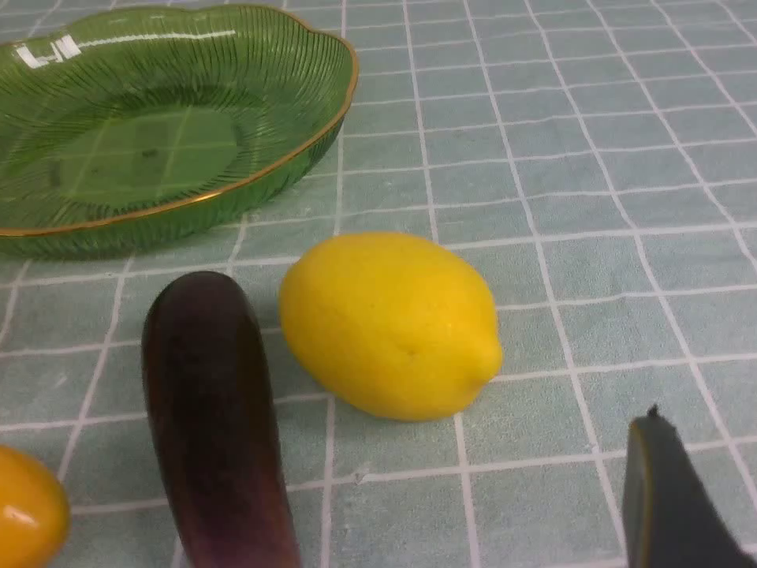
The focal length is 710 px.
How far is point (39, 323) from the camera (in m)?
0.32
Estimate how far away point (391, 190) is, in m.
0.39
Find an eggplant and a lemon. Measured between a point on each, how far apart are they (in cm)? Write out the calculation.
Eggplant: pixel (210, 410), depth ~ 21.8 cm
Lemon: pixel (387, 324), depth ~ 23.5 cm
Gap across the image ~ 5.8 cm
Depth gap = 23.5 - 21.8 = 1.7 cm
Total distance = sqrt(gap across the image**2 + depth gap**2) = sqrt(5.8**2 + 1.7**2) = 6.0 cm
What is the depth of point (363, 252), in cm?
25.4
